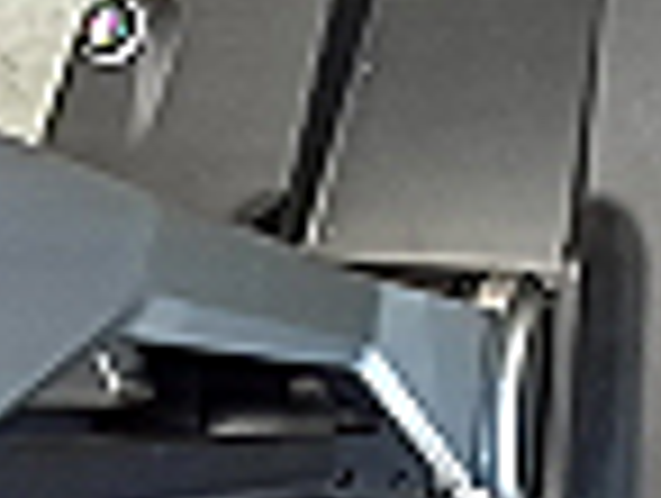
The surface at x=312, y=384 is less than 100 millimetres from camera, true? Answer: Nope
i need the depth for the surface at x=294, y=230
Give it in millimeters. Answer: 538 millimetres
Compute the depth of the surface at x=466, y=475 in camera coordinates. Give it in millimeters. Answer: 332 millimetres
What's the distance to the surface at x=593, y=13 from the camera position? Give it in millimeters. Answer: 518 millimetres
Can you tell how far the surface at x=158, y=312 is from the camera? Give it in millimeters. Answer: 203 millimetres
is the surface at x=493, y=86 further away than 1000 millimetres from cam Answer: Nope
